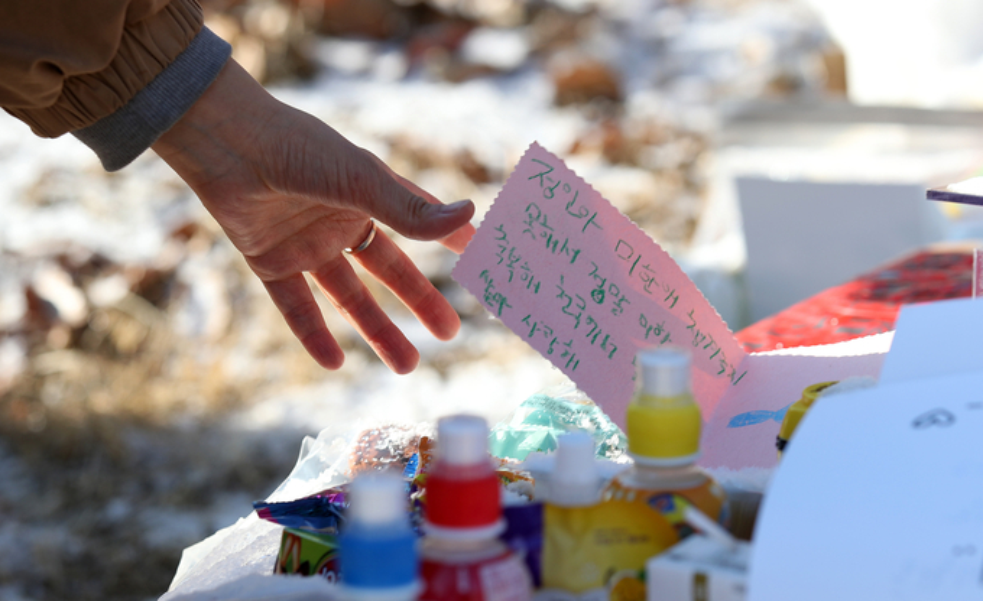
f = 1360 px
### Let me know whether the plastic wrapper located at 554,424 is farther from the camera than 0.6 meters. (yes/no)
yes

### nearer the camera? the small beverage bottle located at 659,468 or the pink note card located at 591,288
the small beverage bottle

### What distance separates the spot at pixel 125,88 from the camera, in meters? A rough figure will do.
around 0.85 meters

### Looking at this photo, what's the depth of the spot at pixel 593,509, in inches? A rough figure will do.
around 23 inches

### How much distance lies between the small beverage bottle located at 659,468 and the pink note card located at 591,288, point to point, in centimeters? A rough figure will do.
around 20 centimeters

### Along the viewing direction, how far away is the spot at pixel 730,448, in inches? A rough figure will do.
around 31 inches

